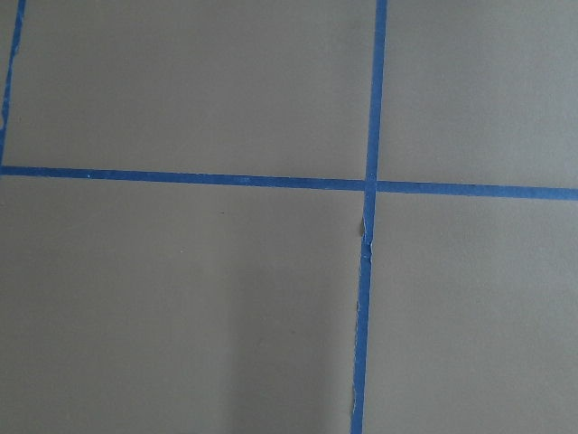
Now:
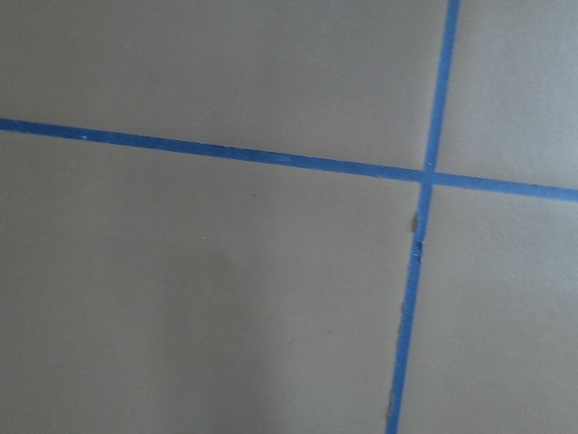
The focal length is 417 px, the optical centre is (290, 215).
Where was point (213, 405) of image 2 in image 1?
[193, 401]
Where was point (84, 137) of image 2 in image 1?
[88, 176]
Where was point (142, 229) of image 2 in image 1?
[132, 247]
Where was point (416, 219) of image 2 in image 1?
[363, 224]
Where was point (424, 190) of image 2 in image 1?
[367, 197]
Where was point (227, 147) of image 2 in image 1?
[197, 175]
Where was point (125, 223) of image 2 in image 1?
[119, 244]
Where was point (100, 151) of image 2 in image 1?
[100, 186]
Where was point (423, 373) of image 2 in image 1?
[381, 368]
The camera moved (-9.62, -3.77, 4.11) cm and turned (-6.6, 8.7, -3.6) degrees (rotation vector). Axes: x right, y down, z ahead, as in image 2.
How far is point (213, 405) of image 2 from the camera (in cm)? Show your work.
In image 1: (193, 401)
Lens distortion: small
With the camera's turn undone = (193, 401) rotated by (6.6, -8.7, 3.6) degrees = (119, 345)
Disparity in x = 119 - 213 = -94 px
Pixels from centre = 119 - 290 = -171 px
Depth = (focal length * move right - pixels from centre * move ahead) / disparity = (417 * (-9.62) - (-171) * 4.11) / (-94) = (-4011.54 - (-702.81)) / (-94) = -3308.73 / (-94) = 35.2 cm
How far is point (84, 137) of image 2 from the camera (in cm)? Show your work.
In image 1: (88, 176)
Lens distortion: small
With the camera's turn undone = (88, 176) rotated by (6.6, -8.7, 3.6) degrees = (2, 104)
Disparity in x = 2 - 84 = -82 px
Pixels from centre = 2 - 290 = -288 px
Depth = (focal length * move right - pixels from centre * move ahead) / disparity = (417 * (-9.62) - (-288) * 4.11) / (-82) = (-4011.54 - (-1183.68)) / (-82) = -2827.86 / (-82) = 34.5 cm
